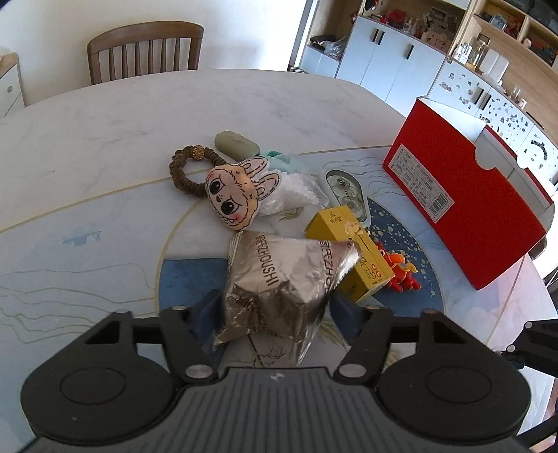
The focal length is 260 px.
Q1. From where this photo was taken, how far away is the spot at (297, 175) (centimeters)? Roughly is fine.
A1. 23 cm

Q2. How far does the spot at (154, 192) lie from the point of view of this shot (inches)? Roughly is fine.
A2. 8 in

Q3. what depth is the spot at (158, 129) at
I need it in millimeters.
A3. 266 mm

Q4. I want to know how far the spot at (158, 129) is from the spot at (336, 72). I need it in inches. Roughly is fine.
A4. 103 in

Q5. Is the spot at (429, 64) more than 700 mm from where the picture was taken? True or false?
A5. True

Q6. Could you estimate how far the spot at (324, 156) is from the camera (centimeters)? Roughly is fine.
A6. 30 cm

